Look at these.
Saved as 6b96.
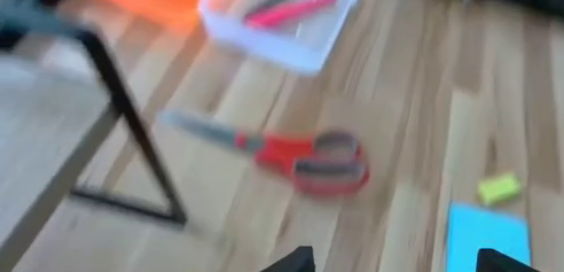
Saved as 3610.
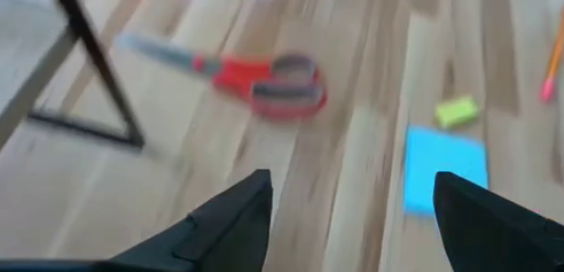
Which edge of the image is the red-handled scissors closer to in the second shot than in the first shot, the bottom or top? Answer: Top.
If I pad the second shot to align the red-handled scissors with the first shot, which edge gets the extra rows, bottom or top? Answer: Top.
